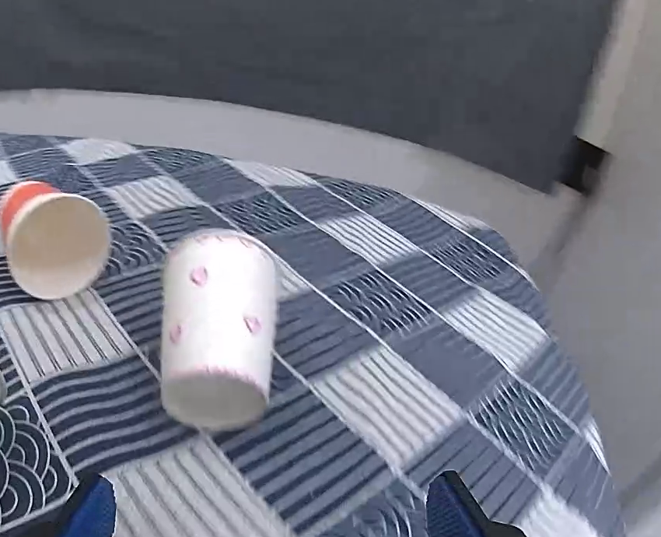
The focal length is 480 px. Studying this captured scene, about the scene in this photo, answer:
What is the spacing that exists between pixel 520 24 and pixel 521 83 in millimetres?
97

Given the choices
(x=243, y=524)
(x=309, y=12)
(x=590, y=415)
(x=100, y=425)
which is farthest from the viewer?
(x=309, y=12)

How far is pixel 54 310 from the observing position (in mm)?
280

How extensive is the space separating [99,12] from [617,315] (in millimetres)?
929

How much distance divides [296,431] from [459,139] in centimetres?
61.6

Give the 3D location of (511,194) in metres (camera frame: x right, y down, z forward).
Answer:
(0.312, -0.134, 0.779)

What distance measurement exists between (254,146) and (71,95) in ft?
1.149

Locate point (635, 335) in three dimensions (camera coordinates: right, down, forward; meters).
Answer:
(0.432, 0.071, 0.567)

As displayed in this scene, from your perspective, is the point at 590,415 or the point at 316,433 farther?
the point at 590,415

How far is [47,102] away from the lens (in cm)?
73.3

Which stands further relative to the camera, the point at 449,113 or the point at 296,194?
the point at 449,113

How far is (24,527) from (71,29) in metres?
0.791

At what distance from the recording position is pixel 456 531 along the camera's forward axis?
0.091 meters

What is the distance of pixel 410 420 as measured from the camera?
0.914 feet

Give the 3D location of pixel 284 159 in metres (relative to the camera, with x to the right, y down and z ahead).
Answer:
(-0.073, -0.184, 0.786)

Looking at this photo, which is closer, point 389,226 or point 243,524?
point 243,524

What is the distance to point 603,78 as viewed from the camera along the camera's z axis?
65.5cm

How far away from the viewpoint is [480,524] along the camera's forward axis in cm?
8.5

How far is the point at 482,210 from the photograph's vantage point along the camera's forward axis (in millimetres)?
801

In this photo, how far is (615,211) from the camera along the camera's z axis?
0.675 m

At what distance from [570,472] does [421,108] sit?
0.587 meters

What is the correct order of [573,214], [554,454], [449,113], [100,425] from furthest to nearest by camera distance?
[573,214] > [449,113] > [554,454] > [100,425]

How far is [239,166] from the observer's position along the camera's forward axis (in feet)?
1.742
